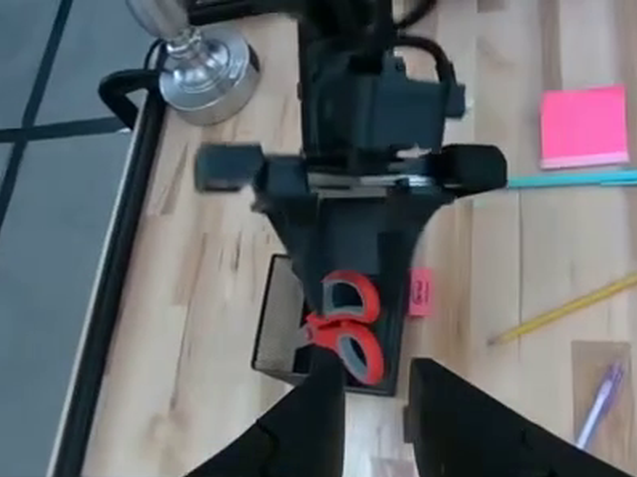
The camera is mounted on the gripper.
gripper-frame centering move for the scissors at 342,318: left 0.5 centimeters and down 7.0 centimeters
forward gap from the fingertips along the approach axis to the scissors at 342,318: 20.4 centimeters
